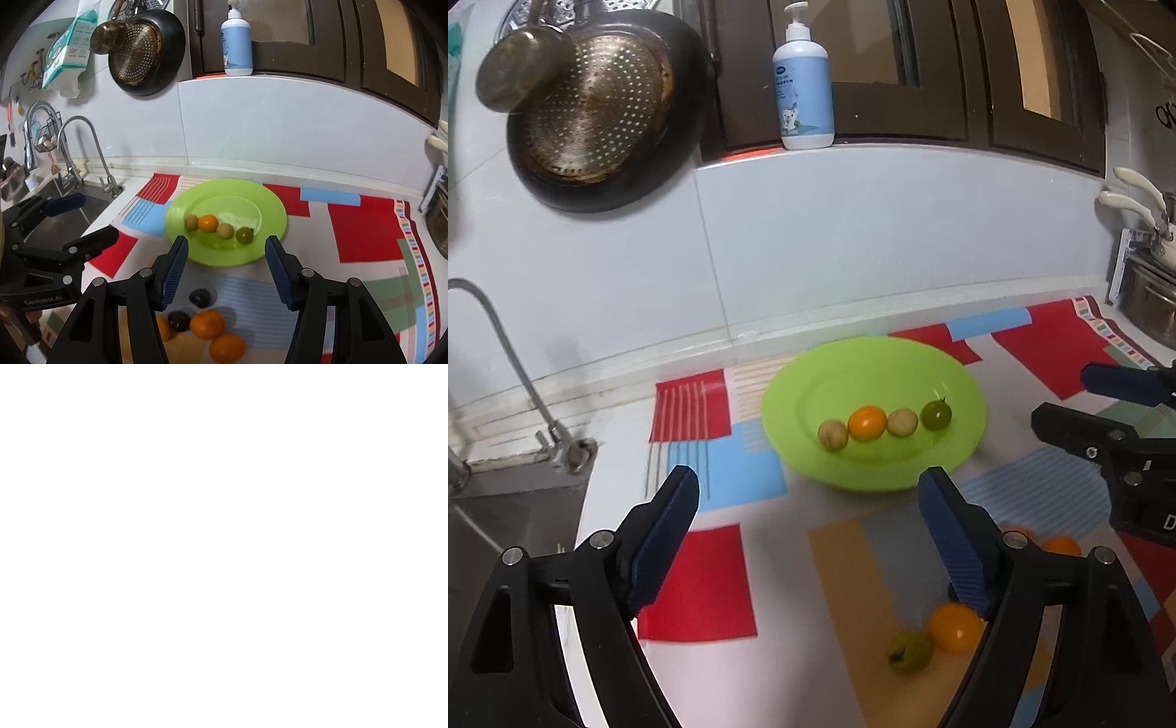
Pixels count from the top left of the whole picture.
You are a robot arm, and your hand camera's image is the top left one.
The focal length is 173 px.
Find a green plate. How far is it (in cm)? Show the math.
Pixel: (276, 213)
Endpoints: (164, 223), (287, 223)
Apparent span = 287 - 164 = 123 px
Physical span ~ 21.4 cm
Depth = focal length * physical span / apparent span = 173 * 21.4 / 123 = 30.1 cm
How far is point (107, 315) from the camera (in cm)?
4.5
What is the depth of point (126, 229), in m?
0.30
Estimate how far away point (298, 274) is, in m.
0.07
